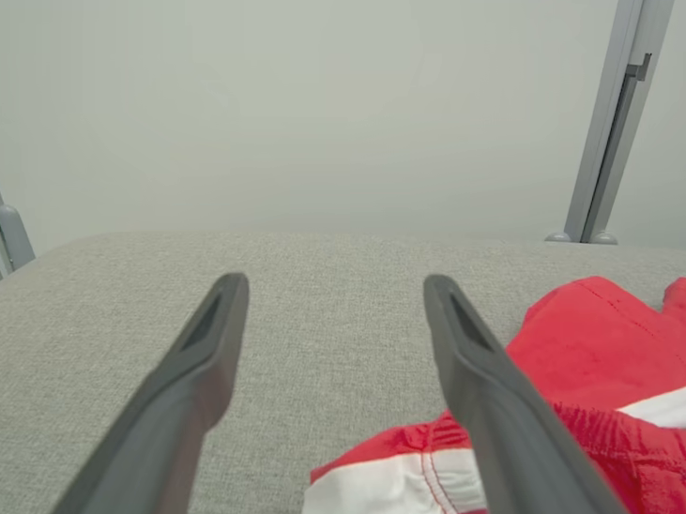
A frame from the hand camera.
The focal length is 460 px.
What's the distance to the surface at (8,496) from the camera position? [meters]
0.205 m
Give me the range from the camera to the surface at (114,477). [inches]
2.4 in
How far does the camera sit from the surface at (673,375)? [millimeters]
219 mm
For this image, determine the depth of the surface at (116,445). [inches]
2.5 in
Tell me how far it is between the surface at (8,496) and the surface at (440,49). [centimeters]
62.2 cm
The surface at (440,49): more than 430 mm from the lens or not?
yep
